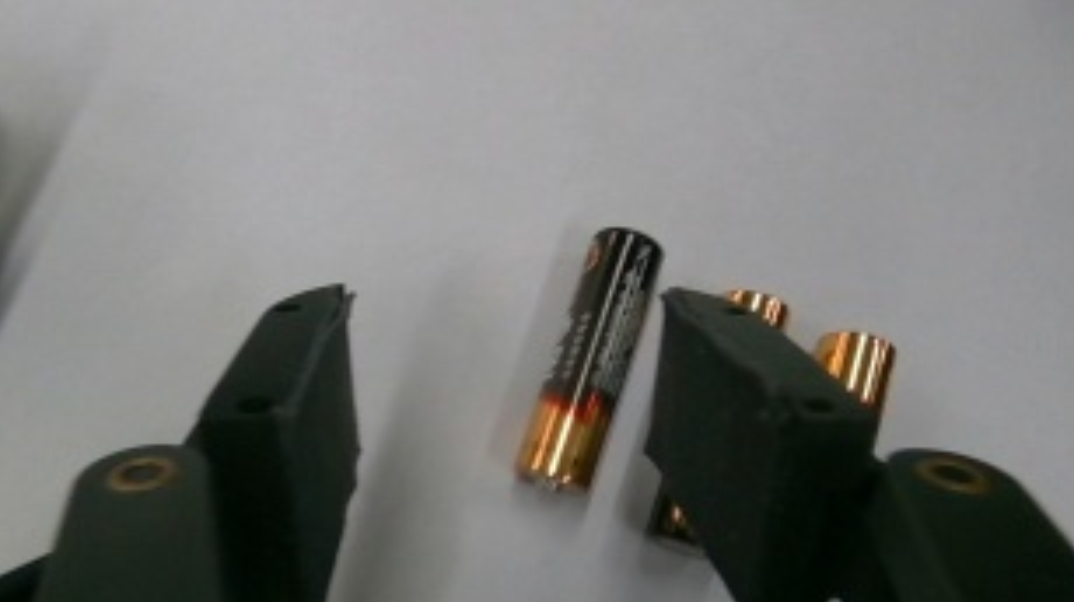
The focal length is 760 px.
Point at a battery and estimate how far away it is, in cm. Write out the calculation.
Location: (561, 446)
Endpoints: (549, 484), (636, 232)
Span in pixels = √((636 − 549)² + (484 − 232)²) = 267 px
Actual span ≈ 5.0 cm
Distance = focal length × actual span / span in pixels = 760 × 5.0 / 267 = 14.2 cm
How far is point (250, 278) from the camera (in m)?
0.142
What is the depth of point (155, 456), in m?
0.078
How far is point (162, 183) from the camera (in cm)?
14.4
